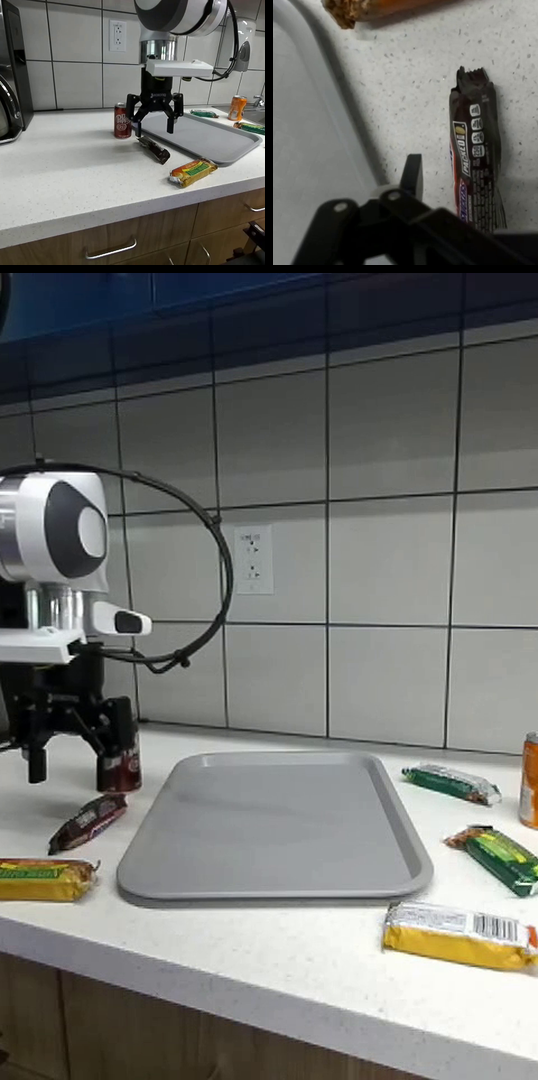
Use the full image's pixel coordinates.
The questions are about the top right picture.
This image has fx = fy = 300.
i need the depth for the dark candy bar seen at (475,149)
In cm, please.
around 18.2 centimeters

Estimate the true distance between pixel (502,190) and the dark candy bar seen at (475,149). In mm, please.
around 58 millimeters

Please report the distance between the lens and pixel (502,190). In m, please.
around 0.220 meters

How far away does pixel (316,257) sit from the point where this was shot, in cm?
around 8.6 centimeters

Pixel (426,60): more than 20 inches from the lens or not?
nope

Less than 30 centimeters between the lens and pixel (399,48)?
yep

